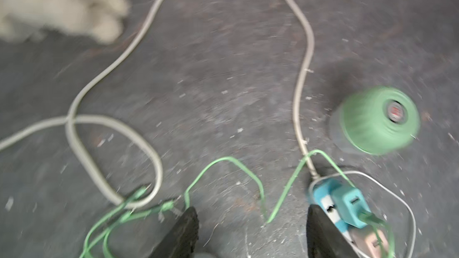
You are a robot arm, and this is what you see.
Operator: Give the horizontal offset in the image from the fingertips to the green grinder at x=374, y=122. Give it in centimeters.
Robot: right 15.6 centimeters
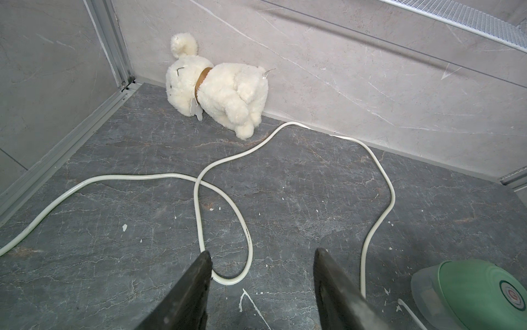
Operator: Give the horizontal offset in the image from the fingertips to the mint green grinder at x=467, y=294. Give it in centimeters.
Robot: right 27.0 centimeters
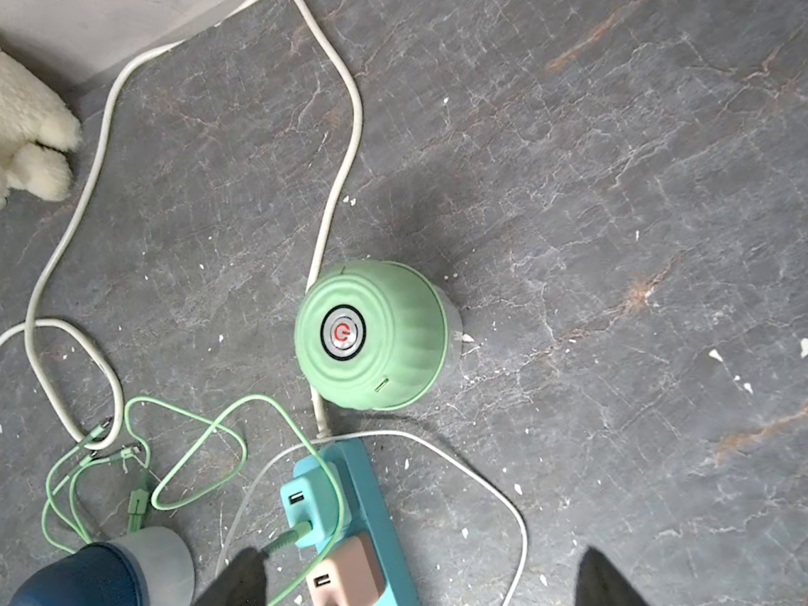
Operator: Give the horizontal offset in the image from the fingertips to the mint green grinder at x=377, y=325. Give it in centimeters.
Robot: left 2.8 centimeters
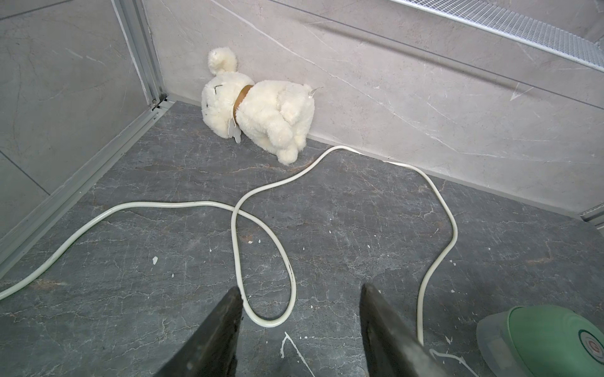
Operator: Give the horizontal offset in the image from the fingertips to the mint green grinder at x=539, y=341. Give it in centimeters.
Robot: right 27.8 centimeters
